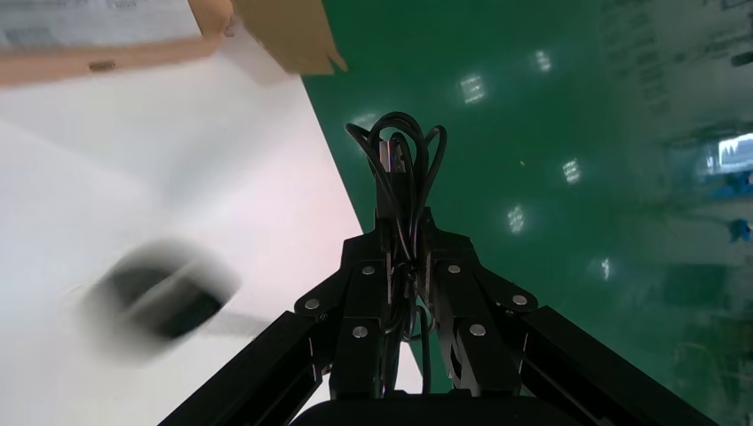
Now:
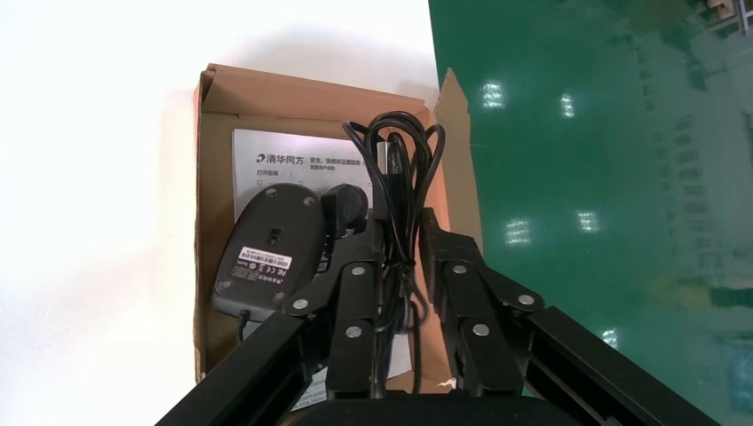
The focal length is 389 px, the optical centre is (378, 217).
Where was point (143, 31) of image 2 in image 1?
out of view
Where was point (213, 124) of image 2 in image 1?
out of view
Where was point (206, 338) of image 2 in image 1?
out of view
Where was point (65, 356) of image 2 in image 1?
out of view
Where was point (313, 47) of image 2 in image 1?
out of view
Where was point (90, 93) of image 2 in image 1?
out of view
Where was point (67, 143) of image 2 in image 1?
out of view
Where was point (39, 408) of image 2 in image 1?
out of view
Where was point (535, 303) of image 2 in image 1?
on the gripper
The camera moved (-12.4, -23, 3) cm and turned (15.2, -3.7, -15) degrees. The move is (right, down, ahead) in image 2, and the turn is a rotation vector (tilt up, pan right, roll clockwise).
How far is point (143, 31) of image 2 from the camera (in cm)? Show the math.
Match in image 1: out of view, so can't triangulate
Estimated depth ≈ 25.8 cm
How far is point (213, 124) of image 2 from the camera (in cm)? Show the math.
Match in image 1: out of view, so can't triangulate
Estimated depth ≈ 27.7 cm
